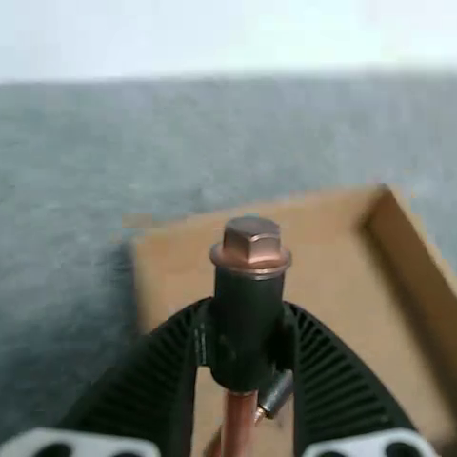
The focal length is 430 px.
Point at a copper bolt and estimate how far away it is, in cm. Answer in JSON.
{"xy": [251, 251], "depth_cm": 11.2}
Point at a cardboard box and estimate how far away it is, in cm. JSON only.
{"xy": [367, 273], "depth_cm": 26.7}
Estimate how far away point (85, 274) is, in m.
0.256
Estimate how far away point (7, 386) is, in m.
0.216
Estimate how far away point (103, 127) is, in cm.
33.4
